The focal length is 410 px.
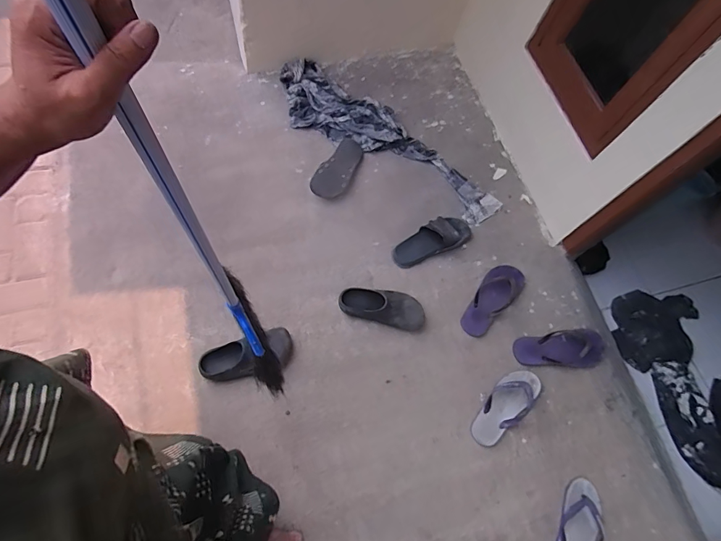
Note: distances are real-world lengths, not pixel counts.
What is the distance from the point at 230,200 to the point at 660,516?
1.463 metres

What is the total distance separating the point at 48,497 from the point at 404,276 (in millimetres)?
1082

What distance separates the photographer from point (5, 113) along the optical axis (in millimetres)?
262

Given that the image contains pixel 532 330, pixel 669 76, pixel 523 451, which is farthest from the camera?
pixel 532 330

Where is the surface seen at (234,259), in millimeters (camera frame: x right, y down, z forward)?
(-372, -34, 1204)

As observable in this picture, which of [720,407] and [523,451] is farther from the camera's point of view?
[720,407]

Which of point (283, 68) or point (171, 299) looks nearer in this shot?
point (171, 299)

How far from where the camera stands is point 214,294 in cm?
122.5

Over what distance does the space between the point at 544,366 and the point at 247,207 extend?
0.997m

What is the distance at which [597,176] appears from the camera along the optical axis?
112.3 centimetres

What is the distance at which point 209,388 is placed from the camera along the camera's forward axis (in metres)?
1.096

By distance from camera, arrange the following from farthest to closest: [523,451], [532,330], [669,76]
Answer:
1. [532,330]
2. [523,451]
3. [669,76]

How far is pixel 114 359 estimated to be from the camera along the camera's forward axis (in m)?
1.097

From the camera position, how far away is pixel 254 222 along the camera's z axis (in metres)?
1.268

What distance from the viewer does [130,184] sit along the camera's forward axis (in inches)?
47.42

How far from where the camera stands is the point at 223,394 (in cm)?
109.3

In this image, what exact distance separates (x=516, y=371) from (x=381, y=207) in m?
0.638

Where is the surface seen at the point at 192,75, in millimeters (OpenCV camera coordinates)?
(-596, -690, 1437)

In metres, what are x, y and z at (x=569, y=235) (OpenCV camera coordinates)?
(0.636, -0.106, 1.253)

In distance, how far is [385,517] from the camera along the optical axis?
3.350ft

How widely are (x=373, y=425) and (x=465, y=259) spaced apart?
22.21 inches

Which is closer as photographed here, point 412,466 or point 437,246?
point 412,466

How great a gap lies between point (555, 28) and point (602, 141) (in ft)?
1.228
